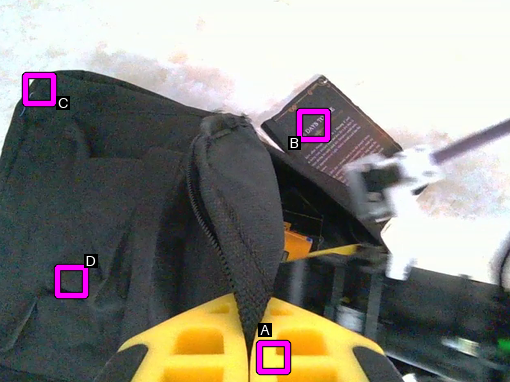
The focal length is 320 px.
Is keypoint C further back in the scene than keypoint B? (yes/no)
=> no
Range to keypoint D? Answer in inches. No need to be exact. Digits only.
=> 10
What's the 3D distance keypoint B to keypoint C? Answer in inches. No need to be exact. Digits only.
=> 12
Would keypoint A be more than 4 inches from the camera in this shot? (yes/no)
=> no
